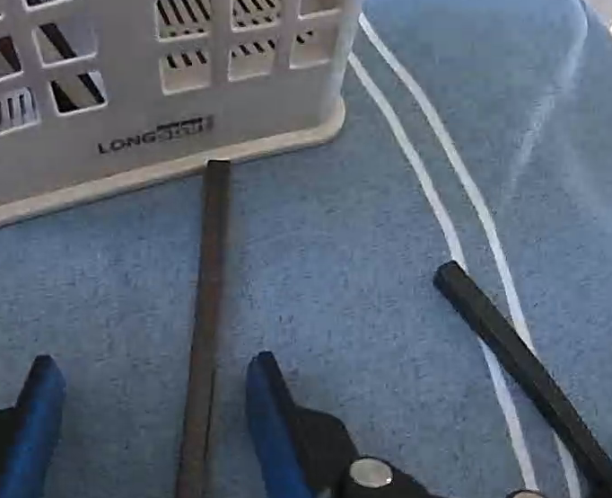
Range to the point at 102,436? It's 11.1 cm away.
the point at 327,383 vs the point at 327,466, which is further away The more distant is the point at 327,383.
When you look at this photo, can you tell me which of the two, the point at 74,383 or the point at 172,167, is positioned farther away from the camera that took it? I'd go with the point at 172,167.
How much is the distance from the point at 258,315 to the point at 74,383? ~4.7 cm
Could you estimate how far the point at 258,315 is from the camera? Estimated at 13.4 cm.
